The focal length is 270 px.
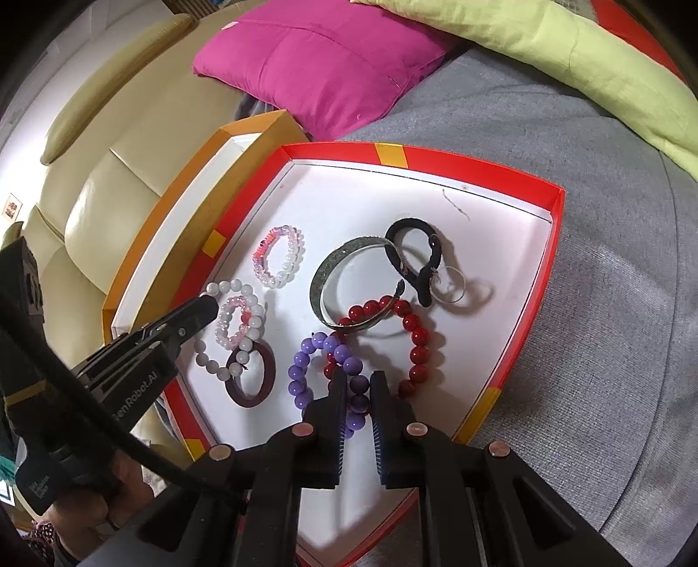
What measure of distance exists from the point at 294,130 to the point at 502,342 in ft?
0.938

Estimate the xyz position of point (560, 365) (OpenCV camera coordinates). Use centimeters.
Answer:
(10.5, 3.0, 10.3)

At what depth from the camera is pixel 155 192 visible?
0.332 meters

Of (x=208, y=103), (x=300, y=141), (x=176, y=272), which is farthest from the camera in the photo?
(x=208, y=103)

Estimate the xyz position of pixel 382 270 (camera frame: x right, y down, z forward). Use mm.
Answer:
(18, -22, 160)

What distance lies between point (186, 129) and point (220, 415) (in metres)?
0.460

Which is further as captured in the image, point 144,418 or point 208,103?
point 208,103

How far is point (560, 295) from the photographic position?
11.5 centimetres

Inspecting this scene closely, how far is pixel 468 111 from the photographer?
0.196 m

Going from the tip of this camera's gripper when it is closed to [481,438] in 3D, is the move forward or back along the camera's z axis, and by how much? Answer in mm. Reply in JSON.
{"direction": "back", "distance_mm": 22}

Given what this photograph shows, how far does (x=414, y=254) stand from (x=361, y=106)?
0.207m

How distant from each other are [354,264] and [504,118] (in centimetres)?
20.8

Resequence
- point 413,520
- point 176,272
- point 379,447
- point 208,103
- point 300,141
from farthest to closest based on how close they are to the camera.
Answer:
point 208,103 > point 300,141 > point 176,272 > point 413,520 > point 379,447

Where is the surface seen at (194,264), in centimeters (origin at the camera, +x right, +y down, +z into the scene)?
(-15.7, -4.3, 23.0)

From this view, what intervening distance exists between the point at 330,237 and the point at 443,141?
0.132 metres

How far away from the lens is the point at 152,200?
1.093 ft

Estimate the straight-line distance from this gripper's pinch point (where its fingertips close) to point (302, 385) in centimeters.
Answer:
3.5

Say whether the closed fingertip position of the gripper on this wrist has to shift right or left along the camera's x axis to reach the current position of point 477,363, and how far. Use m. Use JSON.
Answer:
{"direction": "right", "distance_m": 0.059}

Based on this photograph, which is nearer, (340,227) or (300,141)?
(340,227)

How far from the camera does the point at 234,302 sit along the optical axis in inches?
8.03

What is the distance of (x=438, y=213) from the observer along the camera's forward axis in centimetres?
16.0

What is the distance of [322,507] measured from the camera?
0.400ft

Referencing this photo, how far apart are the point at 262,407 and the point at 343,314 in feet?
0.272

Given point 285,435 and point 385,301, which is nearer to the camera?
point 285,435

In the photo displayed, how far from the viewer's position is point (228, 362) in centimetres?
18.4

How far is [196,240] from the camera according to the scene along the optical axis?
0.224 m

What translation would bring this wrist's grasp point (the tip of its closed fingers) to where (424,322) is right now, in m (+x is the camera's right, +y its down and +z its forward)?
(0.037, -0.028, 0.008)
